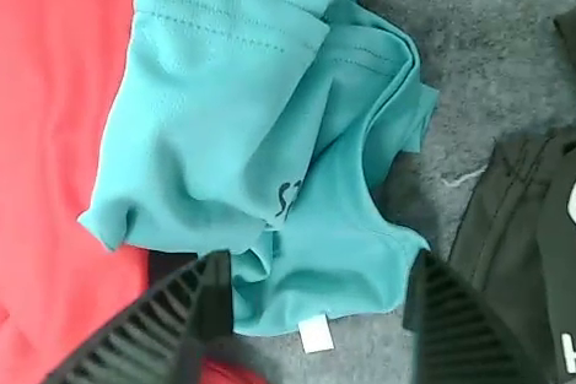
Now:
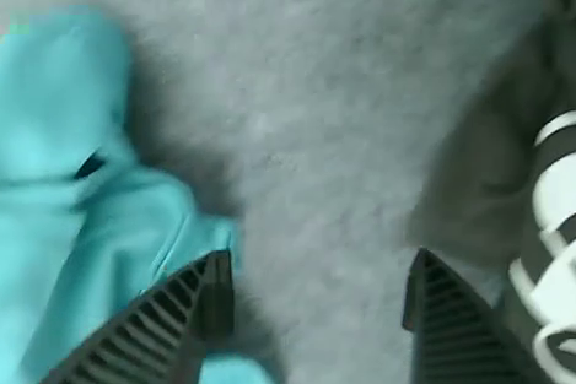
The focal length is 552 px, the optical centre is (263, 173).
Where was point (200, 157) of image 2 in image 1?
[407, 15]
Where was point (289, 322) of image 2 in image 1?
[458, 210]
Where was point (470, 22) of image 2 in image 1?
out of view
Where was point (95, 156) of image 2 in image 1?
out of view
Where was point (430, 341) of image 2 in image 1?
on the gripper
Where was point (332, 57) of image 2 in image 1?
out of view
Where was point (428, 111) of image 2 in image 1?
out of view
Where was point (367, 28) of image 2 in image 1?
out of view
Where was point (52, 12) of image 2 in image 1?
out of view
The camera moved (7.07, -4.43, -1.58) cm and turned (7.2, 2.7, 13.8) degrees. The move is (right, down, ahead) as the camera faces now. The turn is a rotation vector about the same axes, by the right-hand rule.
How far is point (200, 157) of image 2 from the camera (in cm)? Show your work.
In image 1: (407, 15)
Lens distortion: small
Without the rotation = (407, 15) rotated by (-7.2, -2.7, -13.8) degrees = (344, 63)
Parallax in x = 344 − 200 = 144 px
Pixels from centre = 344 − 263 = 81 px
Depth = (focal length × move right − pixels from centre × move ahead) / parallax = (552 × 7.07 − 81 × (-1.58)) / 144 = (3902.64 − (-127.98)) / 144 = 4030.62 / 144 = 28.0 cm
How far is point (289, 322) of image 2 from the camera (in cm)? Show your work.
In image 1: (458, 210)
Lens distortion: small
Without the rotation = (458, 210) rotated by (-7.2, -2.7, -13.8) degrees = (443, 234)
Parallax in x = 443 − 289 = 154 px
Pixels from centre = 443 − 263 = 180 px
Depth = (focal length × move right − pixels from centre × move ahead) / parallax = (552 × 7.07 − 180 × (-1.58)) / 154 = (3902.64 − (-284.4)) / 154 = 4187.04 / 154 = 27.2 cm
